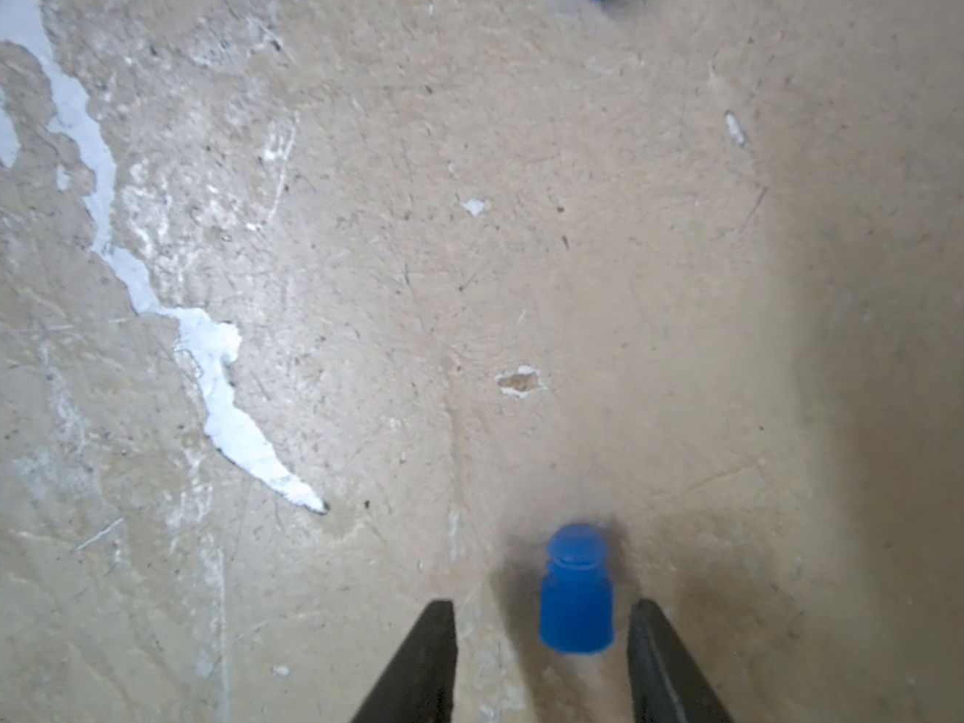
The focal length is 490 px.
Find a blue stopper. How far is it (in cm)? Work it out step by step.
Position in the image: (578, 598)
Opposite edges: (541, 588), (612, 588)
Span in pixels = 612 − 541 = 71 px
Physical span ≈ 1.5 cm
Depth = focal length × physical span / span in pixels = 490 × 1.5 / 71 = 10.4 cm
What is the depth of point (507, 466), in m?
0.11
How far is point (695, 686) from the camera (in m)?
0.07
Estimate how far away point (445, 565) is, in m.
0.11
